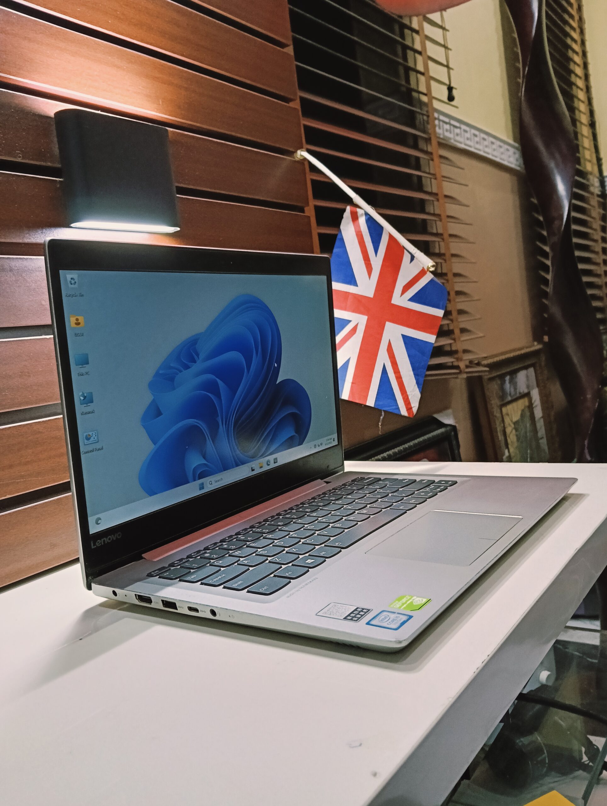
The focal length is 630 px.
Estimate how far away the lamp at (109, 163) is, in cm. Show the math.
Opposite edges: (62, 170), (172, 170)
Real span ≈ 9.7 cm
Apparent span = 172 - 62 = 110 px
Depth = focal length × real span / apparent span = 630 × 9.7 / 110 = 55.6 cm
